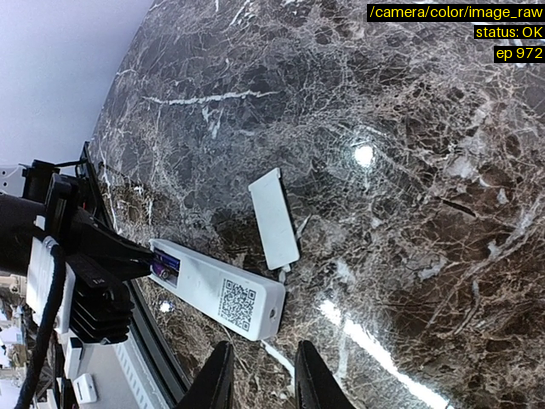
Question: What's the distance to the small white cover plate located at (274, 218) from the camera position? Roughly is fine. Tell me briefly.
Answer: Depth: 181 millimeters.

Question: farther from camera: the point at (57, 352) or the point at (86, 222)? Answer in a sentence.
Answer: The point at (57, 352) is further.

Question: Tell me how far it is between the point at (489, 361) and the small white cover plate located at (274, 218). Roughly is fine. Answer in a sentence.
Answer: My estimate is 144 millimeters.

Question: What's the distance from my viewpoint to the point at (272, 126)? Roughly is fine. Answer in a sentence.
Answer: It's 201 millimeters away.

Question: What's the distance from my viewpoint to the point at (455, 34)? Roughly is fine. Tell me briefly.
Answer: About 119 millimeters.

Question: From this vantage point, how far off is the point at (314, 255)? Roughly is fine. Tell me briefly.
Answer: 162 millimeters or so.

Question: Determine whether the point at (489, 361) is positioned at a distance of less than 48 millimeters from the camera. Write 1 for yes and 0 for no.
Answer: 0

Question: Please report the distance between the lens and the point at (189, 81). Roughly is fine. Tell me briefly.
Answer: Somewhere near 296 millimeters.

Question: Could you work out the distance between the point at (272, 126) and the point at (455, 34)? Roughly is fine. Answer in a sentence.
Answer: My estimate is 135 millimeters.

